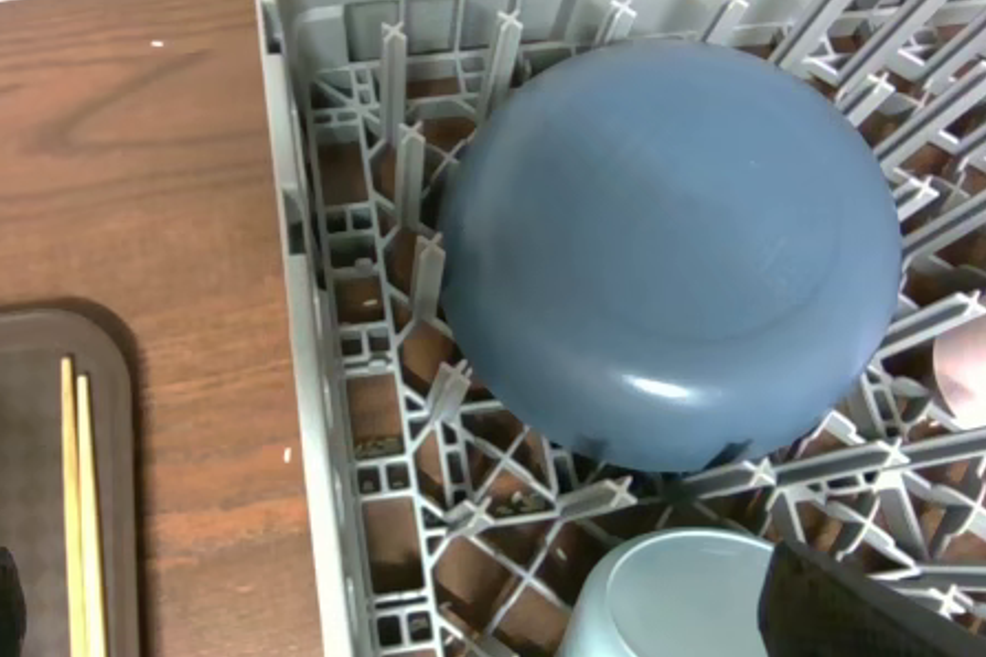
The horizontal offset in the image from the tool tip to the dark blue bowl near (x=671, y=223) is 11 cm right.
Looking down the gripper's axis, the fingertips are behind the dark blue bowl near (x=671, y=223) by 20 cm.
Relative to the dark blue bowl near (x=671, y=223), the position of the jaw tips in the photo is lower.
